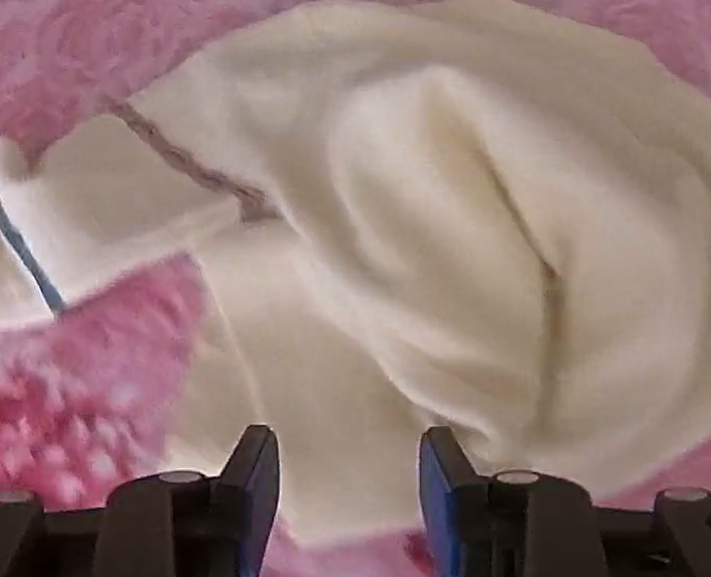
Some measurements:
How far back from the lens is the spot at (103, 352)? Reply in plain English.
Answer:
Maybe 44.8 cm.
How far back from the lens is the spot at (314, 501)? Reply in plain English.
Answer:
About 41.1 cm from the camera.
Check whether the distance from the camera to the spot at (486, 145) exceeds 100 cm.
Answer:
no
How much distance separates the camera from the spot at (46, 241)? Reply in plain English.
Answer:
I'd estimate 42.0 cm.
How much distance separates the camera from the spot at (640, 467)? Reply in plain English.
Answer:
Approximately 41.8 cm.
